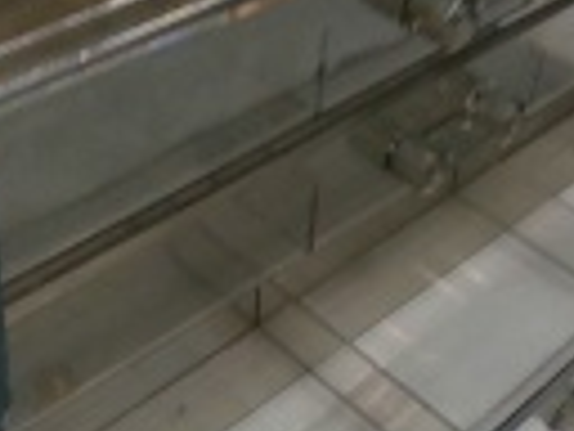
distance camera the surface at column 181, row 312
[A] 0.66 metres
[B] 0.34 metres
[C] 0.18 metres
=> C
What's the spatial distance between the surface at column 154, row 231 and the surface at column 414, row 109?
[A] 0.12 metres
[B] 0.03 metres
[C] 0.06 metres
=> C
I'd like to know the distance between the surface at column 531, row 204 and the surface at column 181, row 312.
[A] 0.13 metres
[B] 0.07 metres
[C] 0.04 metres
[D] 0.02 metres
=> A
